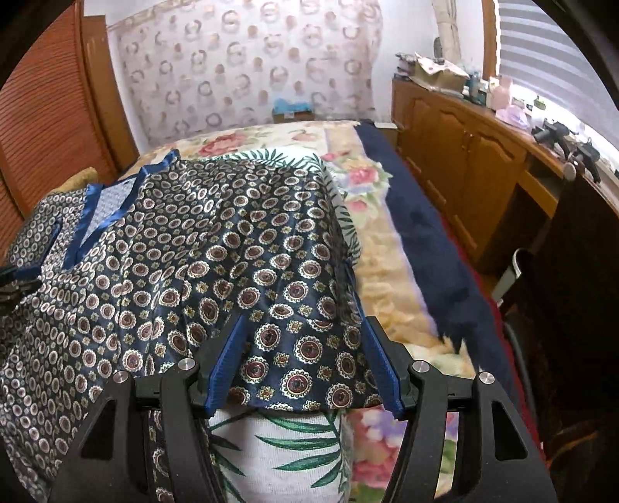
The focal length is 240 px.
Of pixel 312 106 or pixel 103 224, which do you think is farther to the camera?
pixel 312 106

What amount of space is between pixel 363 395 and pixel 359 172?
0.786 m

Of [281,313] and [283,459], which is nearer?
[283,459]

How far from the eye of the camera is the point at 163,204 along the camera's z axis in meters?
0.242

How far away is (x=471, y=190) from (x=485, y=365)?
39.34 inches

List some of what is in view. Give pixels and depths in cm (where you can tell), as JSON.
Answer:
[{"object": "louvred wardrobe door", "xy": [50, 116]}, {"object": "white leaf-print cloth", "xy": [294, 437], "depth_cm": 9.5}, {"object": "floral bedspread", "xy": [364, 182], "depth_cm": 73.6}, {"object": "wooden dresser", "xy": [464, 136], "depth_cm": 90.4}, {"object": "garment", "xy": [232, 252], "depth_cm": 17.6}]

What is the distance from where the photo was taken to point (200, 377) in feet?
0.227

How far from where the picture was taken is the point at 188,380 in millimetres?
65

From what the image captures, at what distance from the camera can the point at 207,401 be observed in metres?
0.061

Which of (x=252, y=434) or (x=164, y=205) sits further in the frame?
(x=164, y=205)

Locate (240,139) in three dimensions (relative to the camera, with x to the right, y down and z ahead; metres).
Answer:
(-0.344, -0.634, 1.158)

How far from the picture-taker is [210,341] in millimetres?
90

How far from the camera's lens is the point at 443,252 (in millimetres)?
502

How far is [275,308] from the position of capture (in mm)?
144

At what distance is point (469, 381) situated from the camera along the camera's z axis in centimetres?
6.4

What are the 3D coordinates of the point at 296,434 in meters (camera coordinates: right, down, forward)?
(-0.004, 0.090, 0.096)

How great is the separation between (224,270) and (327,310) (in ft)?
0.250

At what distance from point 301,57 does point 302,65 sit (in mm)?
82
